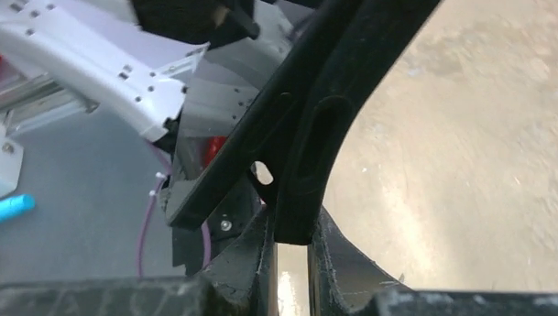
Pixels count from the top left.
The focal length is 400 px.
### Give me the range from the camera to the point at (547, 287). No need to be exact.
37 centimetres.

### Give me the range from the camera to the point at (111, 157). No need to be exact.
67 centimetres.

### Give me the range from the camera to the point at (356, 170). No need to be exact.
51 centimetres.

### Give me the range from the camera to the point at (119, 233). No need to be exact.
58 centimetres.

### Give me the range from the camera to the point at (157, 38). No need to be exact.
72 centimetres.

